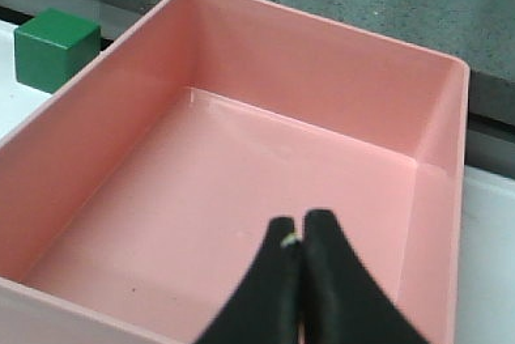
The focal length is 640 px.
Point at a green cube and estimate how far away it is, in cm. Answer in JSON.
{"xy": [56, 42], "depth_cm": 50.6}
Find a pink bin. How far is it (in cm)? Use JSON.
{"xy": [73, 262], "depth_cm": 39.0}
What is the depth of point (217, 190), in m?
0.47
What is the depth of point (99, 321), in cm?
25.7
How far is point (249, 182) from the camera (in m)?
0.48
